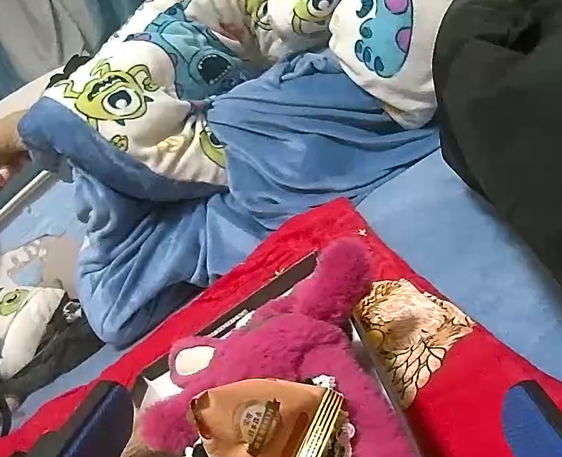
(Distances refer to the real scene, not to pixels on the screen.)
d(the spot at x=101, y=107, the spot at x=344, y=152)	44 centimetres.
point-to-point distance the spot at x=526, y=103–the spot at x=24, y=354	132 centimetres.
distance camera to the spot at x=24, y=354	108 centimetres.
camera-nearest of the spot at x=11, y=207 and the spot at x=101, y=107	The spot at x=101, y=107.
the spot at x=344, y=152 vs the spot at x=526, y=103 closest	The spot at x=526, y=103.
